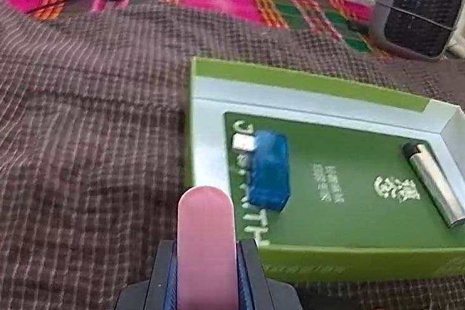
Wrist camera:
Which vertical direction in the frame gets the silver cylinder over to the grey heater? up
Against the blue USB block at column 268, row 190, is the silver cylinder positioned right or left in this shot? right
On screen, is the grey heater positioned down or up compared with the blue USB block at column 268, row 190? up
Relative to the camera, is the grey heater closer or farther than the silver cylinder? farther
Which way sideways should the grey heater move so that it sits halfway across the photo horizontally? left
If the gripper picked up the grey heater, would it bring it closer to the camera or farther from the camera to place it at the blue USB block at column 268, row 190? closer
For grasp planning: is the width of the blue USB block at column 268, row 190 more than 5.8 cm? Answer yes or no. no
